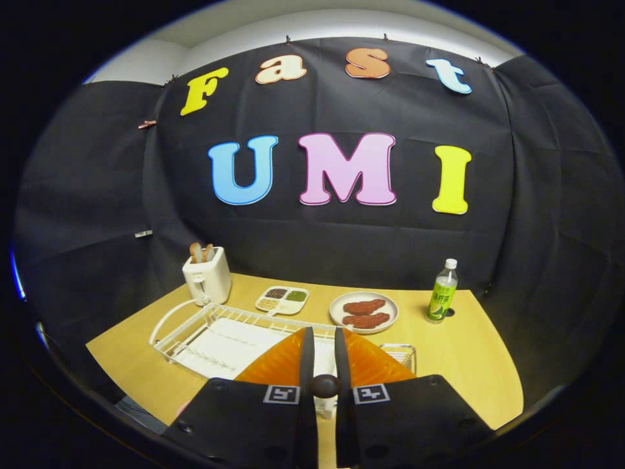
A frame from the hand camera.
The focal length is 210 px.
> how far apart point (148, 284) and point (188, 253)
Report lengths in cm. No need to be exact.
32 cm
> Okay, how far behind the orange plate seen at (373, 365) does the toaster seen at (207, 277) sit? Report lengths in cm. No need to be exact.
49 cm
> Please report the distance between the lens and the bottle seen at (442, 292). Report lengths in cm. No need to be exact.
45 cm
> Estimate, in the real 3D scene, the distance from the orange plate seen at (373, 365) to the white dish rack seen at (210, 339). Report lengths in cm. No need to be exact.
52 cm
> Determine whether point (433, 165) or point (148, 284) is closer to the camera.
point (433, 165)
